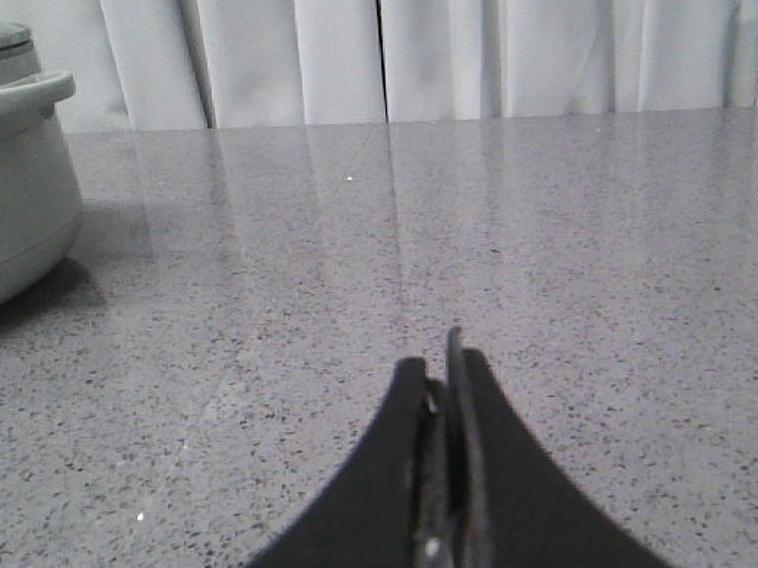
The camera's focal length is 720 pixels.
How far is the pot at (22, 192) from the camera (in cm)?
39.3
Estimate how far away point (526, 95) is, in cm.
76.0
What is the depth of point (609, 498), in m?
0.240
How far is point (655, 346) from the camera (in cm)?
32.5
